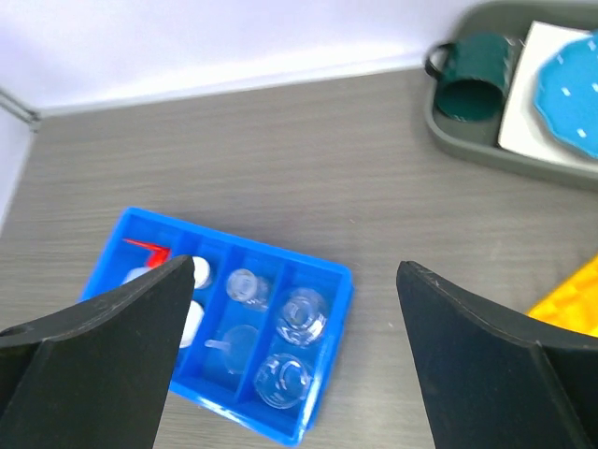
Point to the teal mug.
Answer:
[473,83]

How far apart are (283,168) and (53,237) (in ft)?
1.446

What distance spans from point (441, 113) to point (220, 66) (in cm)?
39.7

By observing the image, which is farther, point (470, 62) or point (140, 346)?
point (470, 62)

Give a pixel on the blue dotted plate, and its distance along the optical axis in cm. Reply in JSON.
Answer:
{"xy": [571, 94], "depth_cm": 44.1}

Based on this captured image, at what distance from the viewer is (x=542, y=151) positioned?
45.6 centimetres

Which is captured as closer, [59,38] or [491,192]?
[491,192]

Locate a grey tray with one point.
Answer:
[449, 130]

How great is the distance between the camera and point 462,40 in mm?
535

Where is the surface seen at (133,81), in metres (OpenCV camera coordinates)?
(-0.328, -0.279, 0.712)

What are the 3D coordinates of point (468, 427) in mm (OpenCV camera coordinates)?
(40, 49, 87)

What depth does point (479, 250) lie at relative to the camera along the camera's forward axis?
0.473 metres

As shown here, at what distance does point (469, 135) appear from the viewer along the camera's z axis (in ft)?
1.738

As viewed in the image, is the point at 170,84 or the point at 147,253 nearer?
the point at 147,253

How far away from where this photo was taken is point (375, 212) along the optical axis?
1.727ft

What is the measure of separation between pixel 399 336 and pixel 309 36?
0.481 metres

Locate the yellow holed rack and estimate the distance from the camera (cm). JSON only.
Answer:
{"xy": [571, 298], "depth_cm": 41.5}

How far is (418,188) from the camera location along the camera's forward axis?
1.717ft

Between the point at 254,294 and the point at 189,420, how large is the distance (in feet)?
0.683

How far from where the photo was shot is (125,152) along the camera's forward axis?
689 mm

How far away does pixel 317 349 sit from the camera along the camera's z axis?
1.520 feet
